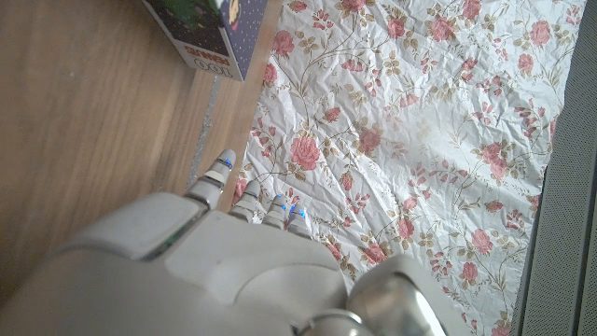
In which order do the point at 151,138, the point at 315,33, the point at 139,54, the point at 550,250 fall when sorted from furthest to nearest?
the point at 550,250
the point at 315,33
the point at 151,138
the point at 139,54

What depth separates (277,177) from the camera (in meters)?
0.537

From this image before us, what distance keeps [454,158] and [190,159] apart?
2.077ft

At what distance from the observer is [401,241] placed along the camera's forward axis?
1.828 ft

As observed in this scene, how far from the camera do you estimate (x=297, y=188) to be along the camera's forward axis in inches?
21.25

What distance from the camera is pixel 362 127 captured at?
550 mm

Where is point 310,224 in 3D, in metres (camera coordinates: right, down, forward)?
(0.021, 0.117, 0.540)

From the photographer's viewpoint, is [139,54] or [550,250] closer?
[139,54]

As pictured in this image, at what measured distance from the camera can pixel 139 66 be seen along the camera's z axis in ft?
0.474

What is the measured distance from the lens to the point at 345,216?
546 millimetres

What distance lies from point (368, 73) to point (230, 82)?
15.01 inches

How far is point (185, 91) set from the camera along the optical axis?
8.07 inches

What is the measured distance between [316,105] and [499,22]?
1.772 feet

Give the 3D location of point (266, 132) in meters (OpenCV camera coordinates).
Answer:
(-0.091, -0.103, 0.535)

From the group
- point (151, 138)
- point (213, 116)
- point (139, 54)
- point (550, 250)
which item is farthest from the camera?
point (550, 250)

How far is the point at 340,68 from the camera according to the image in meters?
0.541

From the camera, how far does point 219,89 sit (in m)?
0.282

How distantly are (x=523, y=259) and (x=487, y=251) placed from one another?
4.40 inches

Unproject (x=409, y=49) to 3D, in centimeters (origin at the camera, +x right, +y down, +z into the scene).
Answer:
(28.3, -30.9, 55.2)

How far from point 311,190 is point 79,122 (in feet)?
1.495

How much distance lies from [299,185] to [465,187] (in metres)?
0.453

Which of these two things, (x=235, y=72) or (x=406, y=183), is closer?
(x=235, y=72)

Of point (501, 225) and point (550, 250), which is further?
point (550, 250)
